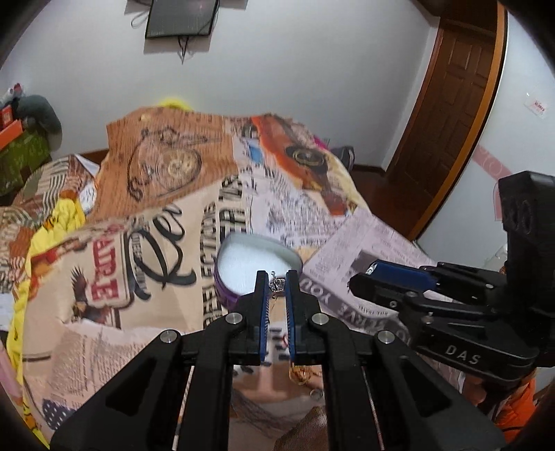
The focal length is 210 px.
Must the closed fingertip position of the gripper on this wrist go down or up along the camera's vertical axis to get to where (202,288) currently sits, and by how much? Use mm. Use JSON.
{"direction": "down", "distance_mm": 41}

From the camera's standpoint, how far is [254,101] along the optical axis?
4.179 feet

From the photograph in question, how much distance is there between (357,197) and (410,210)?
1.50 meters

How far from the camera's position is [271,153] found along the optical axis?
2.199 feet

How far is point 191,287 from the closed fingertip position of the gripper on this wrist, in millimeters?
147

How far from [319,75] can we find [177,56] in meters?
0.98

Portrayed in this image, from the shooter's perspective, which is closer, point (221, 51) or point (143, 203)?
point (143, 203)

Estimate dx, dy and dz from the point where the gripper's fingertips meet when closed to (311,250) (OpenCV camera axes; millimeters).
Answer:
(49, 5, 175)

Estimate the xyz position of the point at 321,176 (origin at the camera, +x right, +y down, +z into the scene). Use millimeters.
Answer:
(141, -152, 672)

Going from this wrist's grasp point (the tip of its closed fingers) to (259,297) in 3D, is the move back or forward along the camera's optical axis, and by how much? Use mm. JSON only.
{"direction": "back", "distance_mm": 37}

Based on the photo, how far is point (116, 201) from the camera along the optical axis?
0.42 meters

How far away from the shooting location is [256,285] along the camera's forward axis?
104mm

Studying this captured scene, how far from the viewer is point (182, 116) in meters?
0.62

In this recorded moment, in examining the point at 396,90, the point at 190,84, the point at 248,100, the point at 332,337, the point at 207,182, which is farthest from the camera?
the point at 396,90

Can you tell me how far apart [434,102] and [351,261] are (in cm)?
202.2

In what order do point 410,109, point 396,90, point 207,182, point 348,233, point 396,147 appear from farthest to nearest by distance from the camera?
1. point 396,147
2. point 410,109
3. point 396,90
4. point 207,182
5. point 348,233

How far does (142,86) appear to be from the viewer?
90.3 cm

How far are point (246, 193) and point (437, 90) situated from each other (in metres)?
2.08

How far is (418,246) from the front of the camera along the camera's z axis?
1.16 m

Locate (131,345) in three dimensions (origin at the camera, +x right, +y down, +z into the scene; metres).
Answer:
(-0.140, 0.116, 0.143)

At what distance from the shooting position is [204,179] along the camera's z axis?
48.6 cm

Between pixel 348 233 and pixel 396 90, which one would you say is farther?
pixel 396 90

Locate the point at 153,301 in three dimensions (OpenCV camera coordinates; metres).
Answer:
(-0.147, 0.093, 0.208)

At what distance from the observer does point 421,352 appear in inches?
2.67

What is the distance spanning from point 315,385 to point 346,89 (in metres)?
1.79

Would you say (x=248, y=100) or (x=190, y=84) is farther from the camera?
(x=248, y=100)

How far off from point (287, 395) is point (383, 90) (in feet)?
6.82
